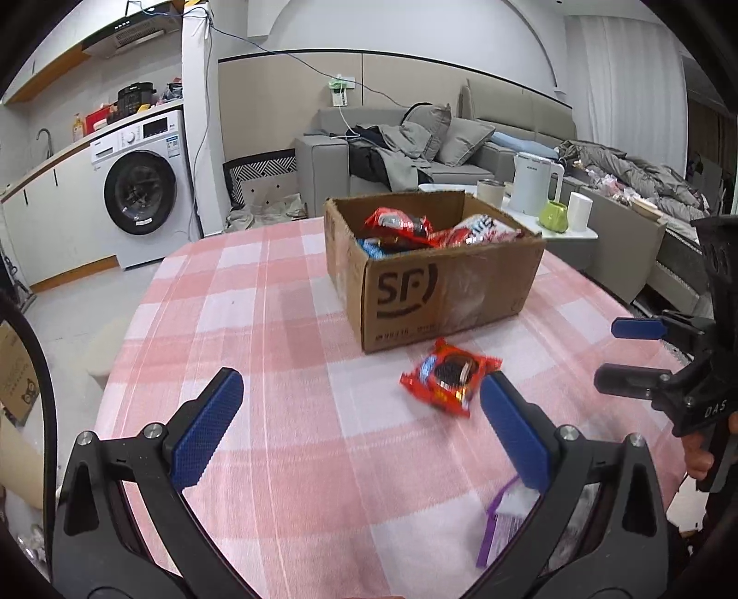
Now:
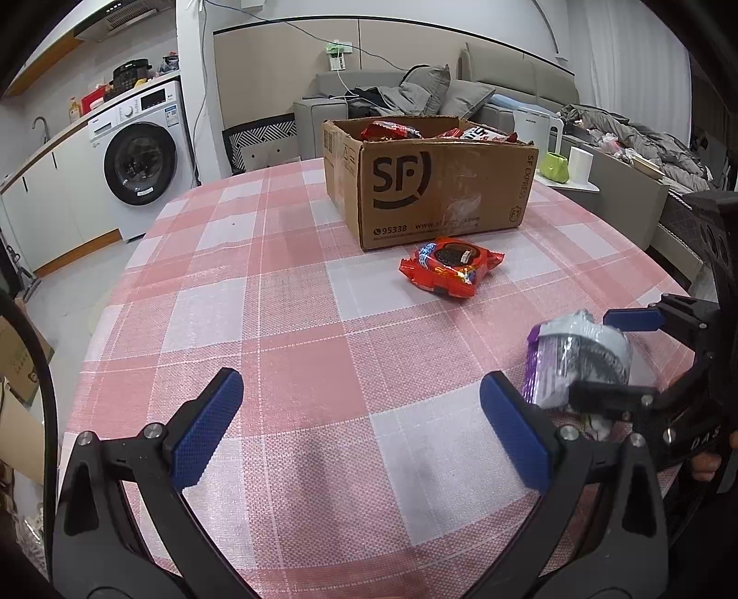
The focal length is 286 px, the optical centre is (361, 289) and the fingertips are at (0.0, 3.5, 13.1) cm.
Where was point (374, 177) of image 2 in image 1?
[379, 291]
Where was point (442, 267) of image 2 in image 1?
[441, 390]
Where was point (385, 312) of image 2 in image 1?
[384, 428]
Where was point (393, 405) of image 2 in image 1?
[390, 517]
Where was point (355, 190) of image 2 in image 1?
[358, 300]
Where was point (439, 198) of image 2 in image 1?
[443, 303]
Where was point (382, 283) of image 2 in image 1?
[382, 393]
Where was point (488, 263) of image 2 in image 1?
[485, 373]
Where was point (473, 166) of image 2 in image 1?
[478, 269]
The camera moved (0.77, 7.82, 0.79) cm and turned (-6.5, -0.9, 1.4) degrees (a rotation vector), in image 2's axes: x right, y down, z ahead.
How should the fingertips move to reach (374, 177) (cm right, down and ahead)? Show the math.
Same point in image 1: (379, 291)
Lens distortion: too large to triangulate
Depth by eye ≈ 26.2 cm
Right of the camera ≈ 1.3 cm
Down from the camera ≈ -10.9 cm
From the fingertips = (right, down, depth) − fingertips = (1.3, -10.9, 26.2) − (0.0, 3.5, 13.1) = (1.3, -14.4, 13.1) cm
Between the fingers? no
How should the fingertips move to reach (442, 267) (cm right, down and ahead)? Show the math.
Same point in image 1: (441, 390)
Lens distortion: too large to triangulate
Depth by eye ≈ 23.6 cm
Right of the camera ≈ 6.9 cm
Down from the camera ≈ -1.9 cm
From the fingertips = (right, down, depth) − fingertips = (6.9, -1.9, 23.6) − (0.0, 3.5, 13.1) = (6.9, -5.4, 10.5) cm
Between the fingers? no
